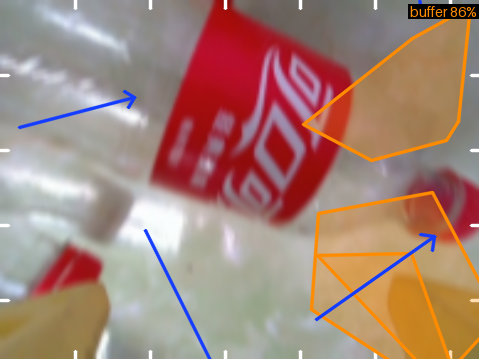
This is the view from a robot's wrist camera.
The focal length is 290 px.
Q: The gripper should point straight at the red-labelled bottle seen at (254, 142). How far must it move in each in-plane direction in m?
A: 0.001 m right, 0.049 m up.
